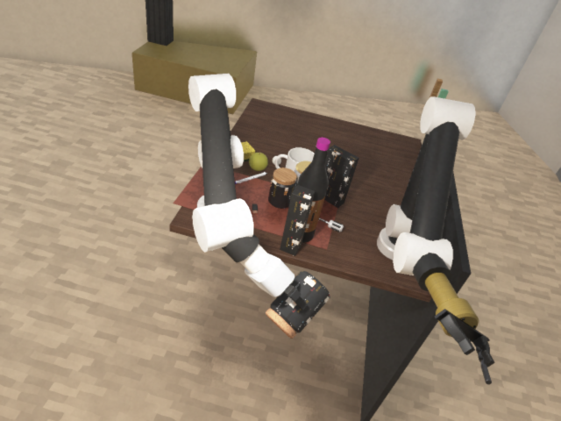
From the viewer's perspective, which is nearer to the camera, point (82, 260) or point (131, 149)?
point (82, 260)

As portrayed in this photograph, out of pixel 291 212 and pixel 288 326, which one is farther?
pixel 291 212

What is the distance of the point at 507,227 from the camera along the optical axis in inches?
102.79

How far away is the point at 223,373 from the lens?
162.9 cm

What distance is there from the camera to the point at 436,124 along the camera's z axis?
0.939 meters

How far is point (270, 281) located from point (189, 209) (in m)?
0.486

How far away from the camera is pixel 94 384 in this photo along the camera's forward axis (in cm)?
152.4

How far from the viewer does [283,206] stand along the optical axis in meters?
1.221

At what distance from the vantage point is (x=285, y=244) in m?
1.086

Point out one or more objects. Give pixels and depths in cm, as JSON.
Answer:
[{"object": "jar", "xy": [292, 310], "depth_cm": 81.5}, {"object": "box", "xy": [296, 219], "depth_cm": 102.2}]

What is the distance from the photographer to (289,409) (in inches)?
61.57

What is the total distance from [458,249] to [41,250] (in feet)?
5.888

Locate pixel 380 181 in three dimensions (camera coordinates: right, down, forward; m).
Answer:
(0.340, -0.097, 1.416)

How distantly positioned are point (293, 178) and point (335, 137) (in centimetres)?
49.0

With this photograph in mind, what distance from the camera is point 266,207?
4.024ft

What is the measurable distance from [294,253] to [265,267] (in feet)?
1.010

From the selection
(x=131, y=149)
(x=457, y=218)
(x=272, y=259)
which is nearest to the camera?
(x=272, y=259)

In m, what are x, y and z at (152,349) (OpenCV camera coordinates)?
(-0.510, 0.551, 1.658)
